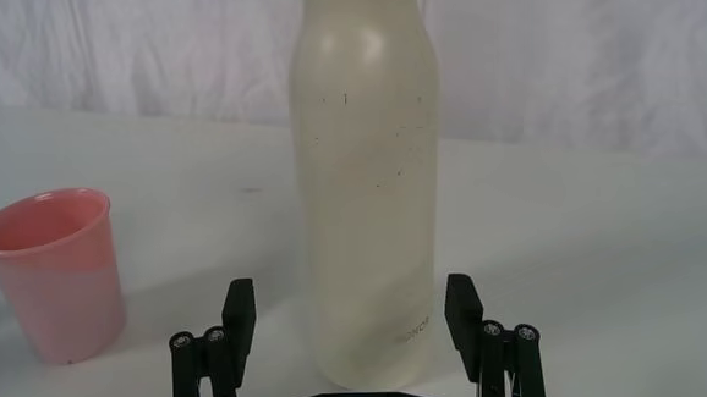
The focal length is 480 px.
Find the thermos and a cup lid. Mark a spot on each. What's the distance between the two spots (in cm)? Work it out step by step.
Thermos: at (365, 166), depth ≈ 19.1 cm
Cup lid: at (51, 273), depth ≈ 24.7 cm
Offset across the image ≈ 16.8 cm
Depth offset = 24.7 - 19.1 = 5.6 cm
Total distance = sqrt(offset across the image^2 + depth offset^2) = sqrt(16.8^2 + 5.6^2) = 17.7 cm
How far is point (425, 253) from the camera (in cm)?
22.0
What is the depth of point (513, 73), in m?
0.565
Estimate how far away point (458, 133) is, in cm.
61.1
